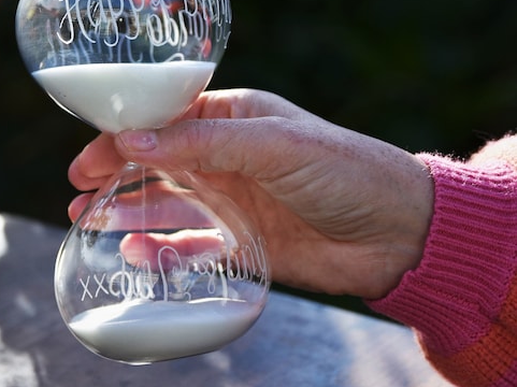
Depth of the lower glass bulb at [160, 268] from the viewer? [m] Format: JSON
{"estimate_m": 0.534}

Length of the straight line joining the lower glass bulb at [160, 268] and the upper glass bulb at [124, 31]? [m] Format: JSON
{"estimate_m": 0.088}

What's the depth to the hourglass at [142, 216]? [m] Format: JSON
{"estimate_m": 0.542}

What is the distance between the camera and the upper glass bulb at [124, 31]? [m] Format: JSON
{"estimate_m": 0.514}

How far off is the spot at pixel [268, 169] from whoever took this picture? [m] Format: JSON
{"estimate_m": 0.551}

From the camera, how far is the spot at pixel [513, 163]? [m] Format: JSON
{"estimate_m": 0.579}

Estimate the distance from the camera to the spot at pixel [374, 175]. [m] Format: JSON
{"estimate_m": 0.556}

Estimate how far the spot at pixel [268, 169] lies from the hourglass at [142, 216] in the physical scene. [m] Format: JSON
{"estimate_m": 0.050}

